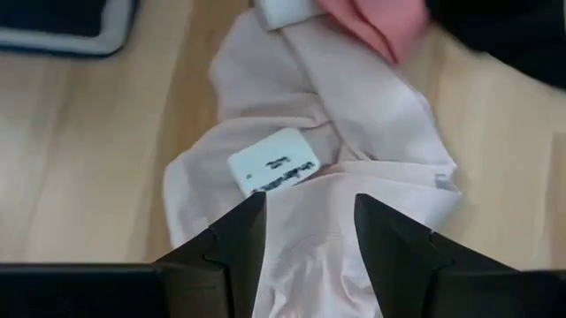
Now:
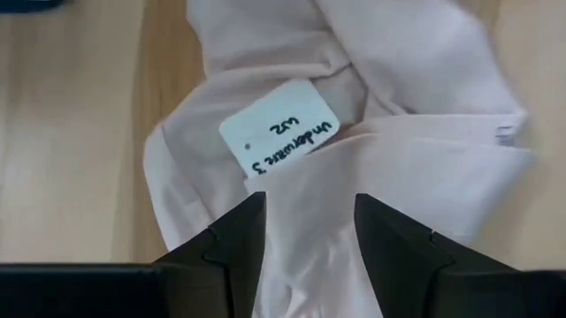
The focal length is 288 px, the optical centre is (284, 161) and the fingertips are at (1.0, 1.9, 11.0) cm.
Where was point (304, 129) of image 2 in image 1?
[293, 166]
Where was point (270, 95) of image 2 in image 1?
[268, 139]
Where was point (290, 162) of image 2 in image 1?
[280, 191]
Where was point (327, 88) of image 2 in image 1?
[312, 137]
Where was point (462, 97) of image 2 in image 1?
[411, 151]
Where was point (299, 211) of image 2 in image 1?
[285, 229]
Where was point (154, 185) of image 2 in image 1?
[170, 204]
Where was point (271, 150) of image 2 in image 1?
[266, 181]
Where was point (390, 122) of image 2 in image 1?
[357, 165]
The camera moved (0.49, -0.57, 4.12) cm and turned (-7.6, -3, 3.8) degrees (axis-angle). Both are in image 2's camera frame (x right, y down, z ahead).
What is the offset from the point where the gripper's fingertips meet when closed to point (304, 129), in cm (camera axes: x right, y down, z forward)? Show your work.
Match in image 1: (293, 166)
Lens distortion: small
With the camera's turn undone = (293, 166) rotated by (7.6, 3, -3.8) degrees = (307, 127)
Parallax in x = 307 − 304 = 3 px, too small to triangulate
Estimated depth ≈ 13.5 cm
Right of the camera = (x − centre x) × depth ÷ focal length = (304 − 284) × 13.5 ÷ 288 = 0.9 cm
Down from the camera = (y − centre y) × depth ÷ focal length = (129 − 161) × 13.5 ÷ 288 = -1.5 cm
From the fingertips = (right, down, depth) − fingertips = (0.9, -1.5, 13.5) − (1.0, 1.9, 11.0) = (-0.1, -3.4, 2.5) cm
Between the fingers? no
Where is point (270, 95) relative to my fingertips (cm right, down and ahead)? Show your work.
Match in image 1: (268, 139)
Lens distortion: small, but the point shifts too little to triangulate reliably
Estimated depth ≈ 13.9 cm
Right of the camera = (x − centre x) × depth ÷ focal length = (270 − 284) × 13.9 ÷ 288 = -0.7 cm
Down from the camera = (y − centre y) × depth ÷ focal length = (95 − 161) × 13.9 ÷ 288 = -3.2 cm
From the fingertips = (right, down, depth) − fingertips = (-0.7, -3.2, 13.9) − (1.0, 1.9, 11.0) = (-1.7, -5.1, 2.9) cm
Between the fingers? no
